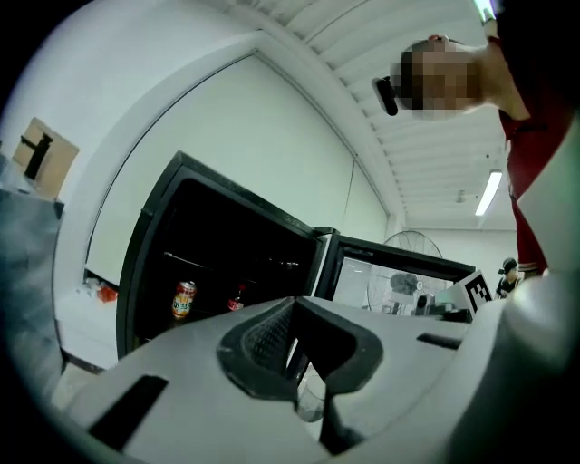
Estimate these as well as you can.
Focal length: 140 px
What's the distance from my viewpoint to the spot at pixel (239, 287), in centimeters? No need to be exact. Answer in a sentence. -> From where the picture was taken, the spot at pixel (239, 287) is about 44 centimeters away.
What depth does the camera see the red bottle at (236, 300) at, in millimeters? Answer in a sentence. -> The red bottle at (236, 300) appears at a camera distance of 422 millimeters.
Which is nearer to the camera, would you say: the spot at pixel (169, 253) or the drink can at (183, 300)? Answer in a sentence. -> Depth-wise, of the spot at pixel (169, 253) and the drink can at (183, 300), the nearer is the spot at pixel (169, 253).
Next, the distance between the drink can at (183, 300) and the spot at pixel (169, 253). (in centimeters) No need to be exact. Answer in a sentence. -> The spot at pixel (169, 253) lies at a distance from the drink can at (183, 300) of about 19 centimeters.
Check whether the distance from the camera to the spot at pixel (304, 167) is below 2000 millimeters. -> yes
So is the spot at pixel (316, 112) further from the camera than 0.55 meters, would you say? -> yes
